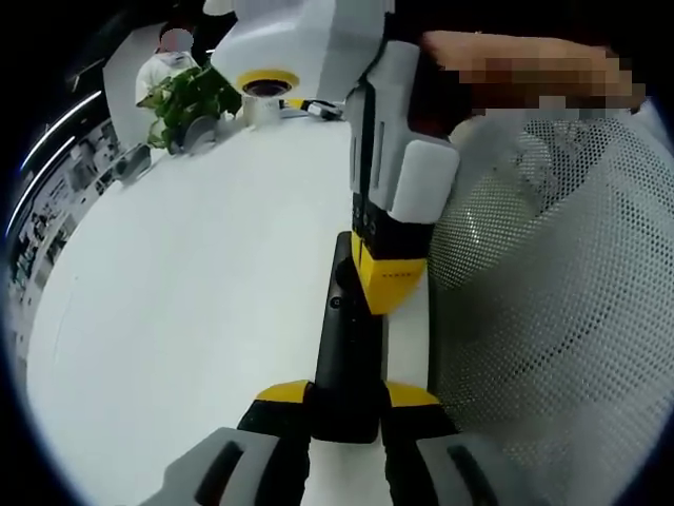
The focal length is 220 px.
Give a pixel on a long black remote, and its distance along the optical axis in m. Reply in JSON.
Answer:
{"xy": [342, 349], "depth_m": 0.122}

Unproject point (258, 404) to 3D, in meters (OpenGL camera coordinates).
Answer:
(-0.037, -0.057, -0.074)

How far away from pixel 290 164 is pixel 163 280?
0.227m

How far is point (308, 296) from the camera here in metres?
0.161

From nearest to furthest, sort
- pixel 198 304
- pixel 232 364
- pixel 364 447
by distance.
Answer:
pixel 364 447
pixel 232 364
pixel 198 304

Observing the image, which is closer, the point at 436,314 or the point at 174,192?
the point at 436,314

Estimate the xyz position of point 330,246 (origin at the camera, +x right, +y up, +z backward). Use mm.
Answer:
(-15, 18, -190)

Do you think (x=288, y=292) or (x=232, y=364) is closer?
(x=232, y=364)

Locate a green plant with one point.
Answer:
[190,97]

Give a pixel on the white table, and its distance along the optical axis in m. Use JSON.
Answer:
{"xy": [190, 265], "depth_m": 0.182}

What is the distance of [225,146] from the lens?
38.0 centimetres

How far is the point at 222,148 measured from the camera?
37.5cm

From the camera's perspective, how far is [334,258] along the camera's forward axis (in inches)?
6.52

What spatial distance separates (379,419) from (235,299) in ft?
0.440

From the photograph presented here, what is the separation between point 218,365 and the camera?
12.6cm

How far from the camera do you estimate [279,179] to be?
26.4 cm

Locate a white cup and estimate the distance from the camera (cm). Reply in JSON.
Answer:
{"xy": [258, 108], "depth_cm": 40.8}

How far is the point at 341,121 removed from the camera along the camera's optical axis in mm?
423

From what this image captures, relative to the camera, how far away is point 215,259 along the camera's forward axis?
0.605 ft

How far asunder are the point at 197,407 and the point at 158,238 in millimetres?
220

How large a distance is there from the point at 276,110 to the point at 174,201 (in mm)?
359
